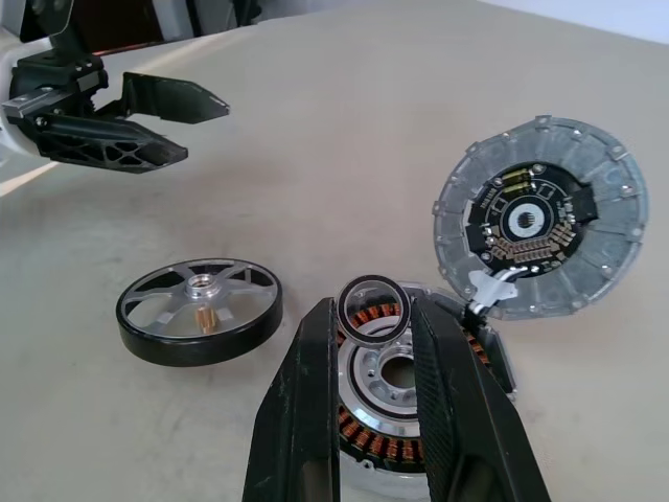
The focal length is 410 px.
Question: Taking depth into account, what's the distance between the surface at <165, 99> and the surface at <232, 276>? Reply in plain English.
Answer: The distance is about 13.4cm.

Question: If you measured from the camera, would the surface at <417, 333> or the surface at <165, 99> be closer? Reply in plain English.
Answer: That's the surface at <417, 333>.

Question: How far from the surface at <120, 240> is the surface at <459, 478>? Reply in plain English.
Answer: About 31.5cm apart.

